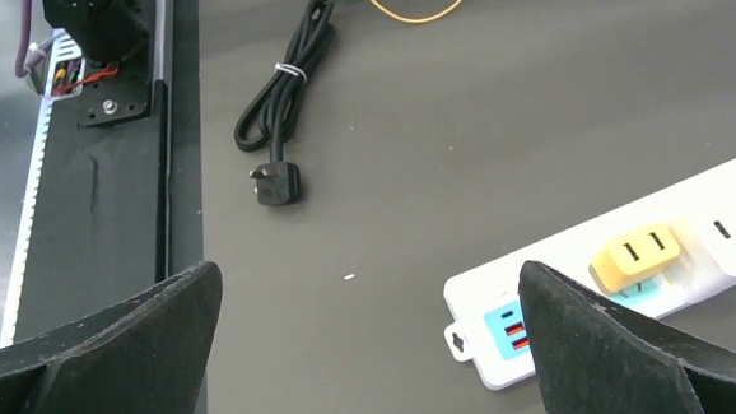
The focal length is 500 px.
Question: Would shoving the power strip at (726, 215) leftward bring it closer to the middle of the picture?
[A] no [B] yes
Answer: [B] yes

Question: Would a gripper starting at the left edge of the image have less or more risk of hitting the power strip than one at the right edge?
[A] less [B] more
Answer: [A] less

